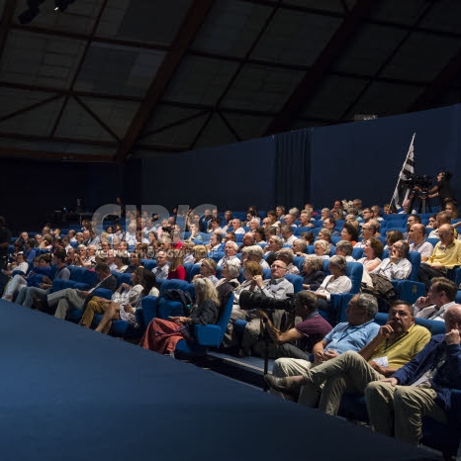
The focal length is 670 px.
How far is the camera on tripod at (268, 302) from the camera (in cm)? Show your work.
Edge pixels: (238, 299), (293, 304)
Physical size: about 36.4 cm
Apparent size = sqrt((293 - 238)^2 + (304 - 299)^2) = 55 px
Depth = focal length * physical size / apparent size = 670 * 36.4 / 55 = 443.4 cm
